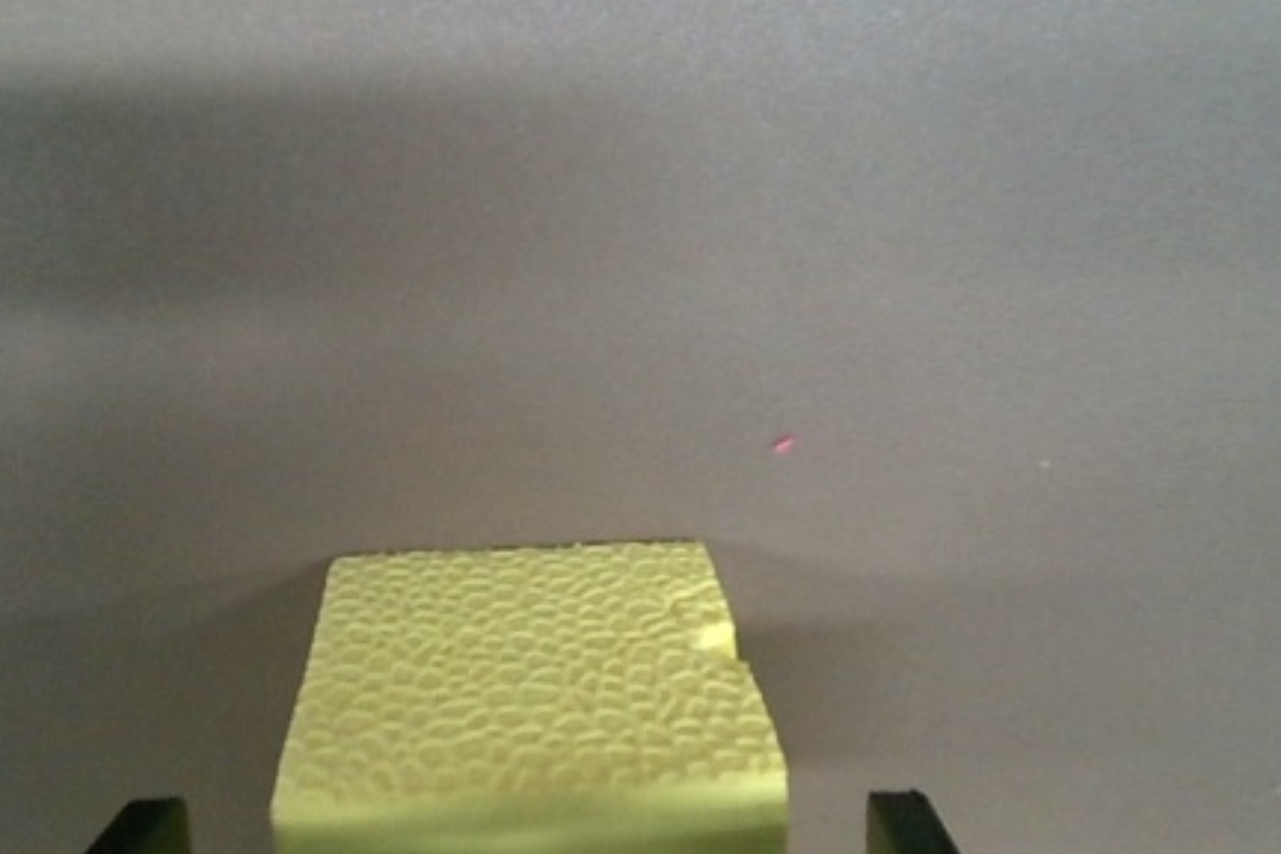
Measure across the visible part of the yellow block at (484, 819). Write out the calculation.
Real size ≈ 5.5 cm
Edge pixels: (274, 819), (784, 819)
Apparent size = 784 - 274 = 510 px
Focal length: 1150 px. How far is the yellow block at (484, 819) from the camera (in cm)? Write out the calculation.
Distance from the camera = focal length * real size / apparent size = 1150 * 5.5 / 510 = 12.4 cm
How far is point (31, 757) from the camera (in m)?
0.18
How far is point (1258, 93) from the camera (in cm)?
16.7
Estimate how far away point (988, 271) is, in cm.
17.2
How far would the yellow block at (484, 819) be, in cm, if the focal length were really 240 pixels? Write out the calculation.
Distance from the camera = focal length * real size / apparent size = 240 * 5.5 / 510 = 2.6 cm
